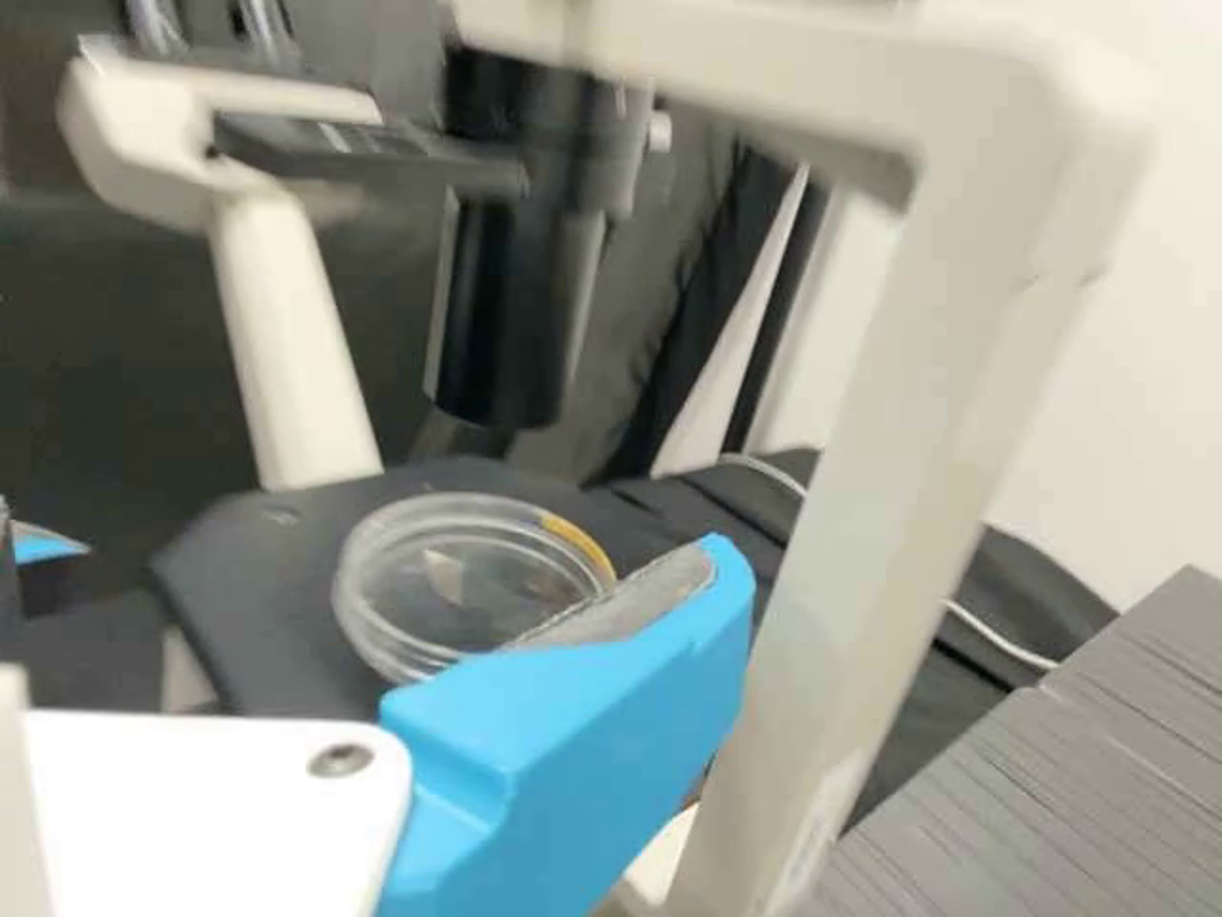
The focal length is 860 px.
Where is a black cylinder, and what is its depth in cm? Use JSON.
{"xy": [520, 258], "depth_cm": 23.5}
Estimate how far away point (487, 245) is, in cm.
23.5
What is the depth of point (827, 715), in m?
0.18
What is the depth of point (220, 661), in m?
0.25
